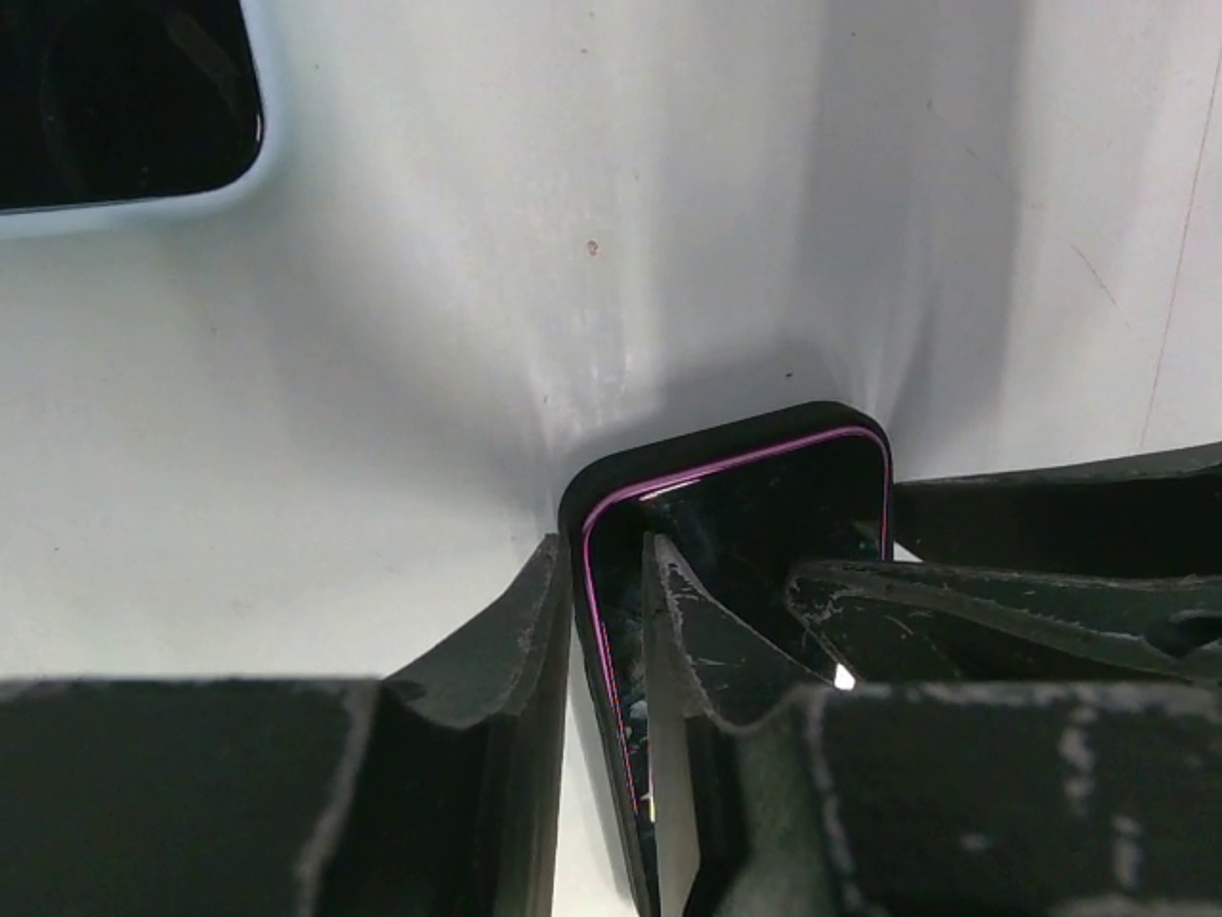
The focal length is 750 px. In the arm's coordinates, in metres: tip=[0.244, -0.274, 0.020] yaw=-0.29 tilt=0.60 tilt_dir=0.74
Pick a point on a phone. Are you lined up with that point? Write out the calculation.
Phone: pixel (760, 495)
Going straight down, the gripper lands at: (605, 549)
Gap right in the image ≈ 0.036 m
Gap up in the image ≈ 0.006 m
Image right, in the arm's axes = (cos(yaw), sin(yaw)) = (cos(-0.29), sin(-0.29)) = (0.958, -0.286)
Image up, in the arm's axes = (-sin(yaw), cos(yaw)) = (0.286, 0.958)
Move = gap right × image right + gap up × image up = 0.036 × (0.958, -0.286) + 0.006 × (0.286, 0.958) = (0.036, -0.005) m
Goal = tip + move = (0.244, -0.274) + (0.036, -0.005) = (0.280, -0.279) m
Distance to move = √(0.036² + (-0.005)²) = 0.036 m
Lined up (within 0.02 m)? 0.036 ≥ 0.02, so no
